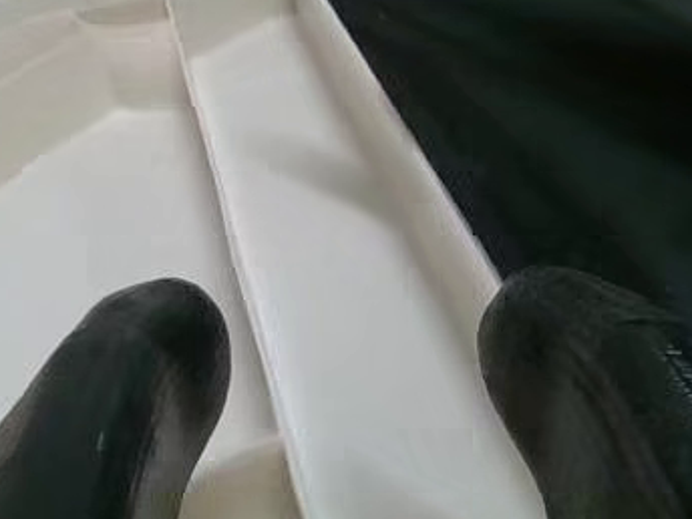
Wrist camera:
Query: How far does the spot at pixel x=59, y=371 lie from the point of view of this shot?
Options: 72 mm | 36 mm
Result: 72 mm
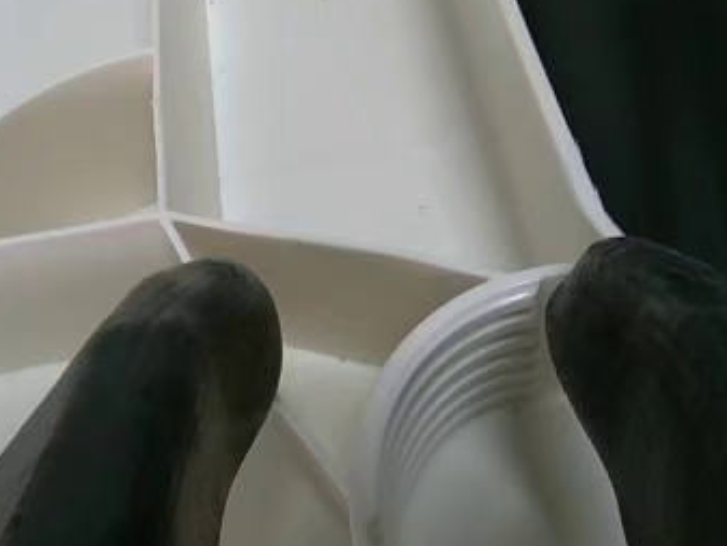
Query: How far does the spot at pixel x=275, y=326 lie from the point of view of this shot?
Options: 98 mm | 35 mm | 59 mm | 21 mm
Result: 98 mm
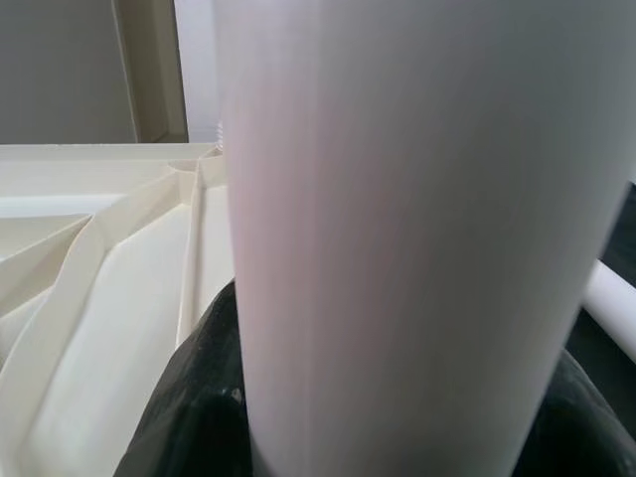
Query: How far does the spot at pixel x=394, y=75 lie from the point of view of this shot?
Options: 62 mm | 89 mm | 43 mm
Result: 43 mm
